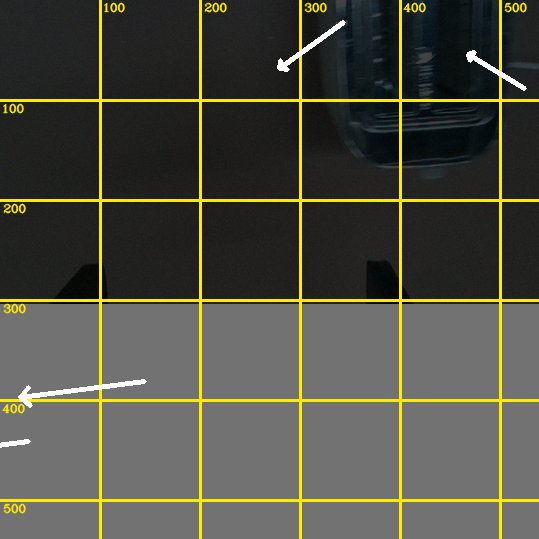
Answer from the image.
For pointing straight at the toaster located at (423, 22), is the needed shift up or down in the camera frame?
up
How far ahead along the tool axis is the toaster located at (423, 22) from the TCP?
around 9.2in
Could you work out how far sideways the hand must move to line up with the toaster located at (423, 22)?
5.9in right
